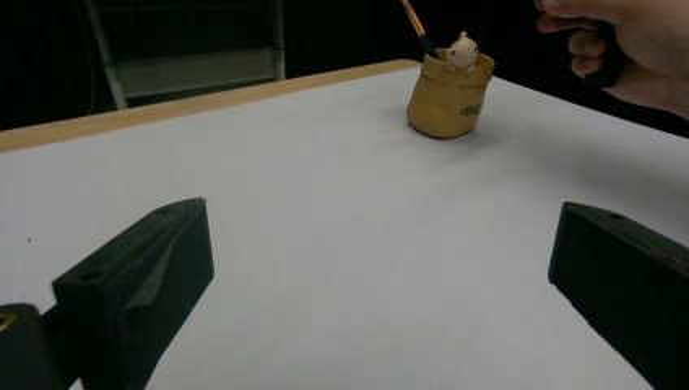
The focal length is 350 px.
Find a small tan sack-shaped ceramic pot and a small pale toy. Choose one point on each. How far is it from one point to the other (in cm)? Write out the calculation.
Small tan sack-shaped ceramic pot: pixel (446, 103), depth ≈ 36.1 cm
Small pale toy: pixel (462, 52), depth ≈ 32.5 cm
Offset across the image ≈ 3.8 cm
Depth offset = 36.1 − 32.5 = 3.6 cm
Total distance = √(offset across the image² + depth offset²) = √(3.8² + 3.6²) = 5.2 cm
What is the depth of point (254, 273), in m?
0.219
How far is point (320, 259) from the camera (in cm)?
23.3
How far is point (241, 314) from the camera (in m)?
0.195
